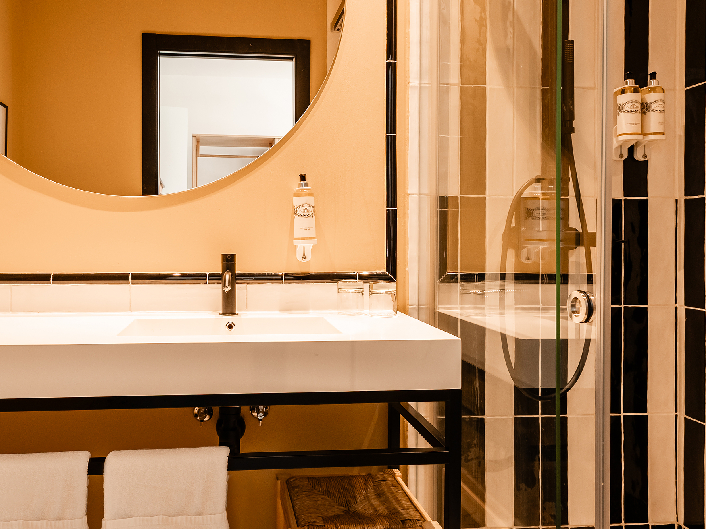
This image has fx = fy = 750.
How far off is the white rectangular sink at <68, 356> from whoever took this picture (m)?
Around 1.107 metres.
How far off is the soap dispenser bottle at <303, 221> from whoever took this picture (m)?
Around 1.539 metres.
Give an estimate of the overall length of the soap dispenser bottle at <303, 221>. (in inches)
About 7.0 inches.
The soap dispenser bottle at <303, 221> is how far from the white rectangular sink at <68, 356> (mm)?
Somewhere around 610 millimetres.
